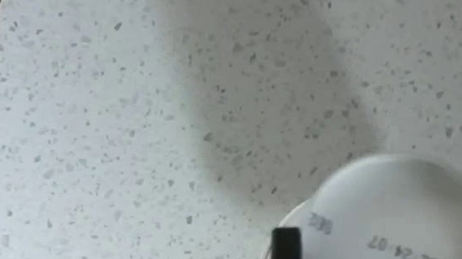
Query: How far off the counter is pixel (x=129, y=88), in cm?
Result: 0.0 centimetres.
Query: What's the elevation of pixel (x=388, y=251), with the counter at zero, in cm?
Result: 13.1 centimetres.
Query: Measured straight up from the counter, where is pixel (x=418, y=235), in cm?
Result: 13.0 centimetres.
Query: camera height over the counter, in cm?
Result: 28.9 centimetres.
